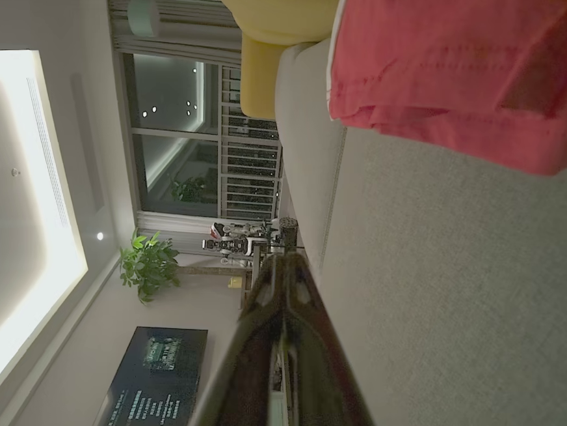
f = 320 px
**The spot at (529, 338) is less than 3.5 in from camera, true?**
No

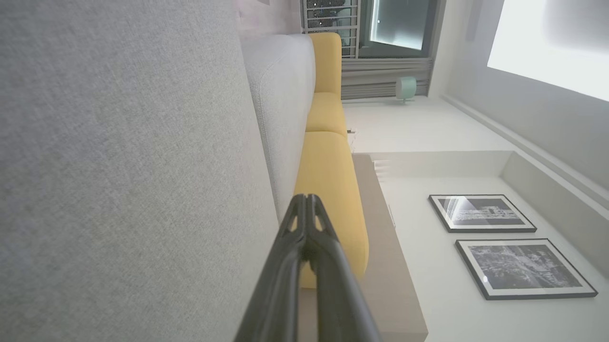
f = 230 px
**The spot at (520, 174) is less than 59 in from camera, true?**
No

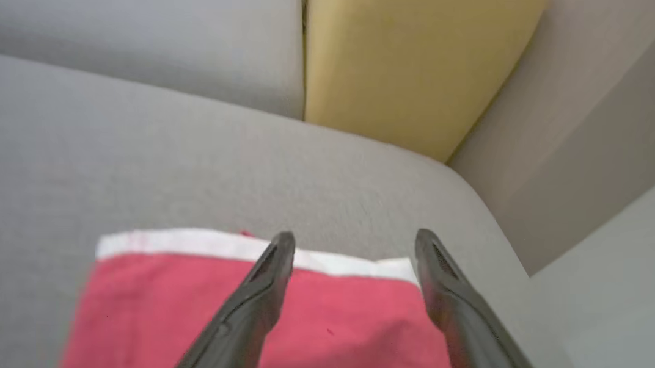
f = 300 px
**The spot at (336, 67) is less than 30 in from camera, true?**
Yes

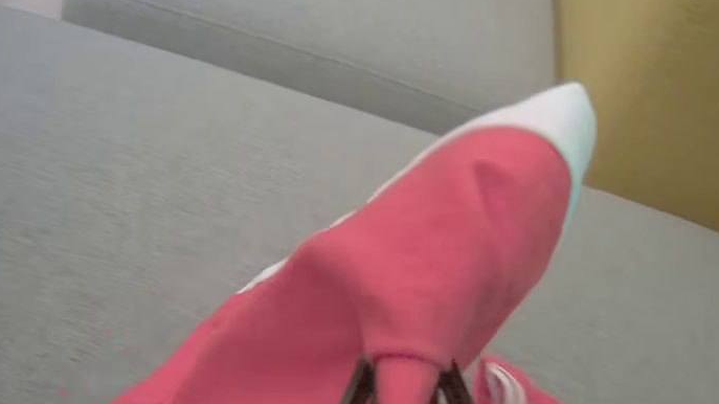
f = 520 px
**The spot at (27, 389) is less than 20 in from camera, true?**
Yes

